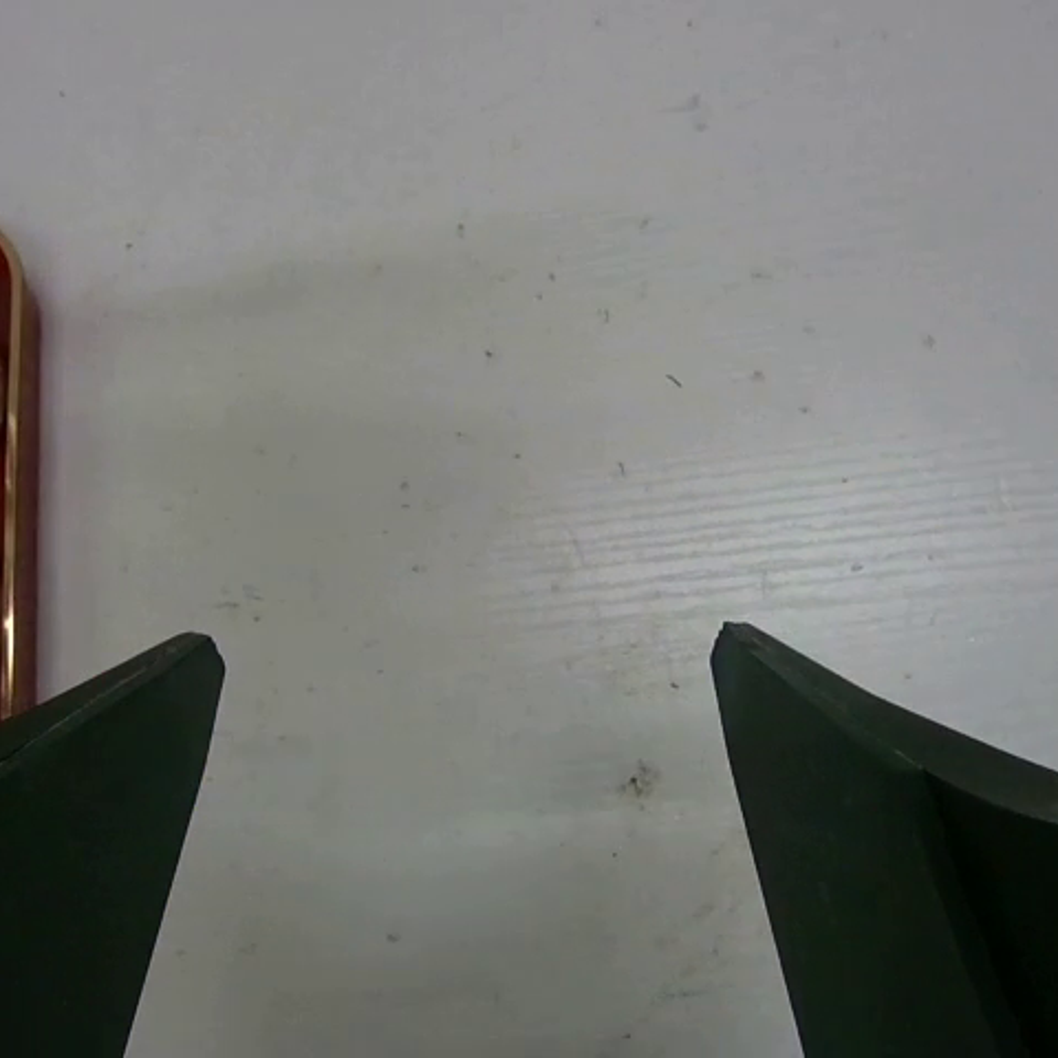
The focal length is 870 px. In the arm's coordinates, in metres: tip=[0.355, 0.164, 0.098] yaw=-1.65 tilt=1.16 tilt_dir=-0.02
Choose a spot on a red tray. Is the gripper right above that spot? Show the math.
Red tray: at (16, 397)
Spot straight below the gripper: (519, 692)
Offset right in the image: about -0.133 m
Offset up in the image: about 0.081 m
Image right, in the arm's axes = (cos(yaw), sin(yaw)) = (cos(-1.65), sin(-1.65)) = (-0.079, -0.997)
Image up, in the arm's axes = (-sin(yaw), cos(yaw)) = (0.997, -0.079)
Move = offset right * image right + offset up * image up = -0.133 * (-0.079, -0.997) + 0.081 * (0.997, -0.079) = (0.091, 0.126) m
New position = tip + move = (0.355, 0.164) + (0.091, 0.126) = (0.446, 0.290) m
Distance to move = sqrt(0.091^2 + 0.126^2) = 0.155 m
Lined up (within 0.02 m)? 0.155 >= 0.02, so no
